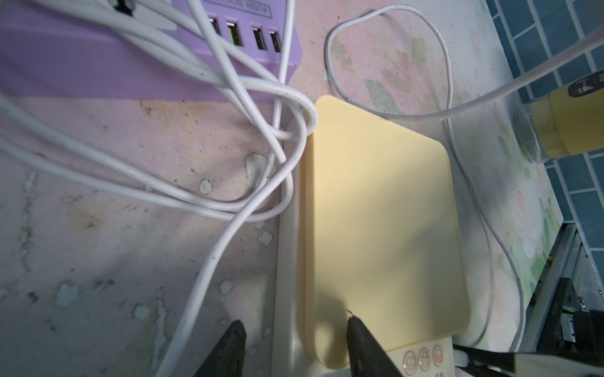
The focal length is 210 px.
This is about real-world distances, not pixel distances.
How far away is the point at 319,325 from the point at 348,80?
0.561ft

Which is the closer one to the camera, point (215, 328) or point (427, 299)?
point (215, 328)

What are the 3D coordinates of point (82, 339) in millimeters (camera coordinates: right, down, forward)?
(-79, 48, 78)

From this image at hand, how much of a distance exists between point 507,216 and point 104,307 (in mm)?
427

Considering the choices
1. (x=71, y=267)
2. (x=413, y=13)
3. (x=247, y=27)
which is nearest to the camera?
(x=71, y=267)

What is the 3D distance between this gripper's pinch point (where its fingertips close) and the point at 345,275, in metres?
0.030

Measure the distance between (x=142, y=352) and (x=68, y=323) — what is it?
0.090ft

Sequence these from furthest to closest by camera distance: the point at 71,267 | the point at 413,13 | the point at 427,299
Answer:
the point at 413,13
the point at 427,299
the point at 71,267

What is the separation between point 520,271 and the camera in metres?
0.284

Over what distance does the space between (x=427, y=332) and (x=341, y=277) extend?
0.228 ft

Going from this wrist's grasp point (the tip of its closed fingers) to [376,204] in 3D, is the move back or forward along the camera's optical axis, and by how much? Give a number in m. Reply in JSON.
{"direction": "forward", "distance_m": 0.027}

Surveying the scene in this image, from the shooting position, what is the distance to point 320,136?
0.112 m

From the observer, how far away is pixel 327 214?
4.08 inches

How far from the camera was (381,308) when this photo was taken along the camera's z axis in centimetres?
10.8

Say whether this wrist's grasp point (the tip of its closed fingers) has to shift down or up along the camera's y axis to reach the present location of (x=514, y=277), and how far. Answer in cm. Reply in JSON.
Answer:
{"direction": "down", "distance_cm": 4.0}

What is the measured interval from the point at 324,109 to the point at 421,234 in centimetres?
9.7

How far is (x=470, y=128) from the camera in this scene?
0.283 metres

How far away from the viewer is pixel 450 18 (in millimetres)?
313

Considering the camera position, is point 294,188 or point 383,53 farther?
point 383,53

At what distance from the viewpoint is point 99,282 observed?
3.27 inches

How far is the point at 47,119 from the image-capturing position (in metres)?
0.083

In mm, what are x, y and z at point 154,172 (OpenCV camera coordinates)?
(-64, -13, 97)

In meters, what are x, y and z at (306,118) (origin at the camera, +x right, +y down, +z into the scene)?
(0.005, -0.038, 0.104)

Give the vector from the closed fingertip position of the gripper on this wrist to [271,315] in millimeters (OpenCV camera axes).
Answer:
(-13, 5, 16)

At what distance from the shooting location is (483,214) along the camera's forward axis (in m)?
0.256

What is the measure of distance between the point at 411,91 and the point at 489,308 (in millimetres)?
233

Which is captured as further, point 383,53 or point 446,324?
point 383,53
